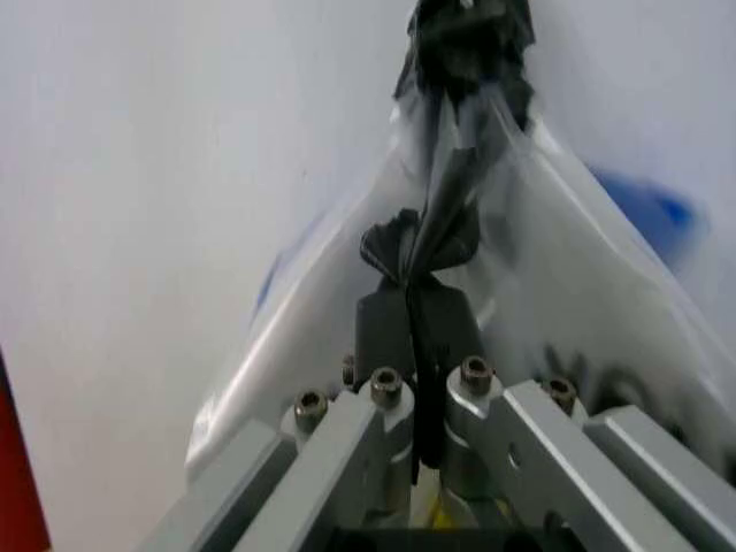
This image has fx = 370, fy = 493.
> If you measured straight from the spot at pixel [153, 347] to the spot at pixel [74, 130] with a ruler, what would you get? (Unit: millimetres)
Straight line: 201 millimetres.
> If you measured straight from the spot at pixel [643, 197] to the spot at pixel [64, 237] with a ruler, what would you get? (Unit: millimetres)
Straight line: 578 millimetres.
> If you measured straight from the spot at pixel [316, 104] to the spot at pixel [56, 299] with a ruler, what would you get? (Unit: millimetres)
Straight line: 453 millimetres.
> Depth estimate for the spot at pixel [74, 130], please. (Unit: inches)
The depth is 16 inches.
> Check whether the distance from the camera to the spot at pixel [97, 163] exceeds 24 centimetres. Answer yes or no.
yes
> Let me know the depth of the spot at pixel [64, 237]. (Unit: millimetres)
That's 455 millimetres.
